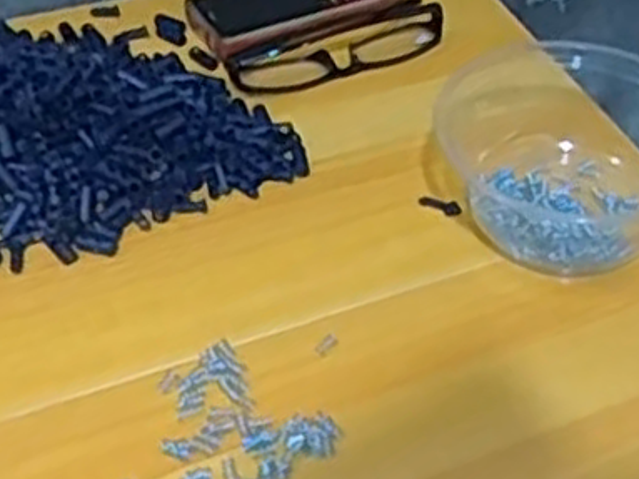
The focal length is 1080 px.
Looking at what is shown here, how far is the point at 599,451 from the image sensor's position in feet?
1.42

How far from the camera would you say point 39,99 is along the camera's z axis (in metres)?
0.56

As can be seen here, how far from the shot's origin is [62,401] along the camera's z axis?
0.47m

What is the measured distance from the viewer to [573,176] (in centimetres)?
55.9

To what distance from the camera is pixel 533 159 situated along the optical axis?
54.4cm

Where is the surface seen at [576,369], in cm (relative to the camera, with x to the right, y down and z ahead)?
(11.4, 5.8, 46.4)

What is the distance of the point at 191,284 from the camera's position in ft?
1.70

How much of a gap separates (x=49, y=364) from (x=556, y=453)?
0.720ft

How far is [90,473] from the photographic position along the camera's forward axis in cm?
44.3

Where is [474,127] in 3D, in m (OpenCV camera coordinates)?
(0.079, -0.056, 0.534)

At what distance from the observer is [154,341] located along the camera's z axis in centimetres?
49.4

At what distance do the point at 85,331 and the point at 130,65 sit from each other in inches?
6.99

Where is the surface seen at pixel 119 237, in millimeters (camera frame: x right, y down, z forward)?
(-93, -1, 541)

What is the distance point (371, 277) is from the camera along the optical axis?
0.52 metres
